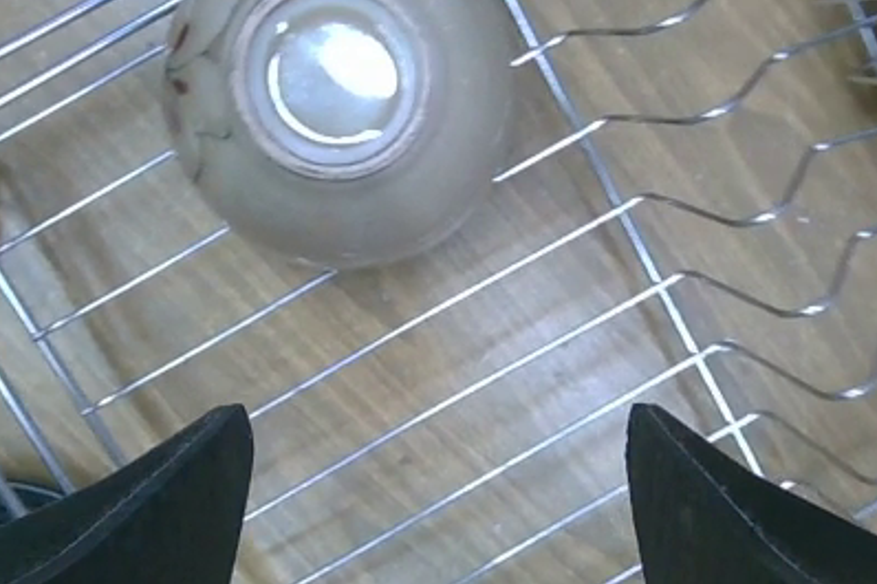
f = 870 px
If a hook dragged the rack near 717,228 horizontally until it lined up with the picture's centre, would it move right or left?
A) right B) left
B)
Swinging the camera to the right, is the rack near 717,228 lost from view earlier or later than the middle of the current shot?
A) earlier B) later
B)
